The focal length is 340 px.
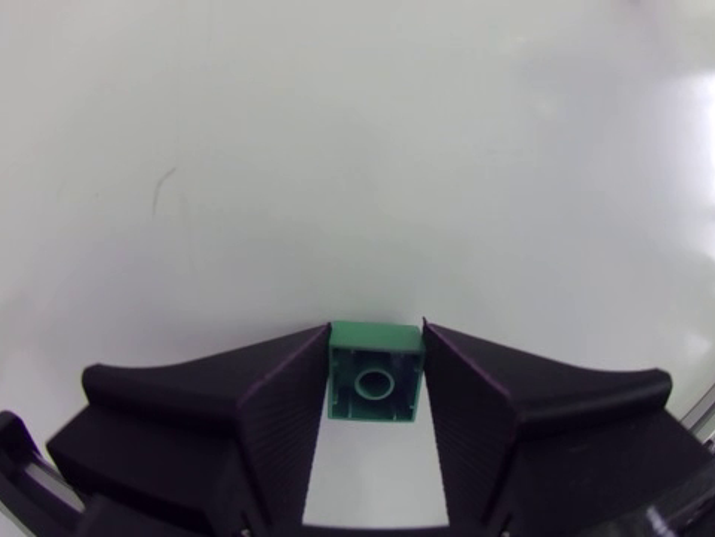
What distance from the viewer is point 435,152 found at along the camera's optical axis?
111 mm

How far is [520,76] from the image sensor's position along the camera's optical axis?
0.104 metres

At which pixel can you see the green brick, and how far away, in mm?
(373,375), 108 mm

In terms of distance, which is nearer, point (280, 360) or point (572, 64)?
point (280, 360)

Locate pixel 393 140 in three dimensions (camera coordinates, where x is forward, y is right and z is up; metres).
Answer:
(0.110, 0.012, 0.044)

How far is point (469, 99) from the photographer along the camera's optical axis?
106 mm

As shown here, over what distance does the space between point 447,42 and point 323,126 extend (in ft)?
0.184

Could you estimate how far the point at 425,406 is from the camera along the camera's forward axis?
0.457 feet

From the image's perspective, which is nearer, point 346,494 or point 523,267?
point 523,267

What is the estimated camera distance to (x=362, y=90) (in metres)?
0.105

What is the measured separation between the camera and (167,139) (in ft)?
0.351

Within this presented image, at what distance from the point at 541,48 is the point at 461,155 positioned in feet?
0.202

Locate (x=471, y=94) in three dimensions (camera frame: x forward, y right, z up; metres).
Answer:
(0.106, 0.041, 0.063)

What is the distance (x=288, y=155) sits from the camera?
111mm

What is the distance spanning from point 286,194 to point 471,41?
0.090 meters

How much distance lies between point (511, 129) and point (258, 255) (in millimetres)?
106

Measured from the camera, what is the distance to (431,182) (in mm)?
114

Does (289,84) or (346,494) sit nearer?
(289,84)
